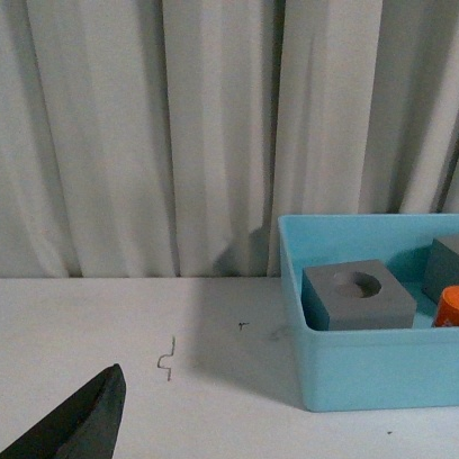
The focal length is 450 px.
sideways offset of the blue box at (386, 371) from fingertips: 11 centimetres to the right
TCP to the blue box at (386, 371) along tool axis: 22 centimetres
